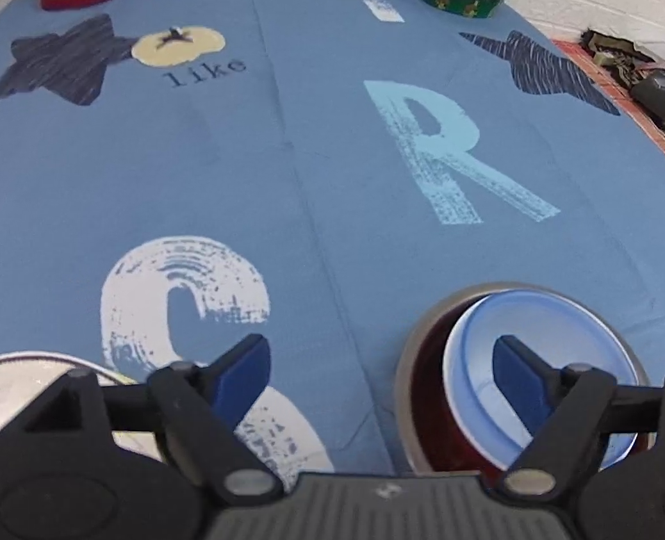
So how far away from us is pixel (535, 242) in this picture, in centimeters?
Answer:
33.9 centimeters.
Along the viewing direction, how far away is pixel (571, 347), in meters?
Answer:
0.221 meters.
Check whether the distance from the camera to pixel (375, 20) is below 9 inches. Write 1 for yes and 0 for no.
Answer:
0
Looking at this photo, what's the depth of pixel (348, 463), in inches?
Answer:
8.9 inches.
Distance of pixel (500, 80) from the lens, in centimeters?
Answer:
50.3 centimeters.
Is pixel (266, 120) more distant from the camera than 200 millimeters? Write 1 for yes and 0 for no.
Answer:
1
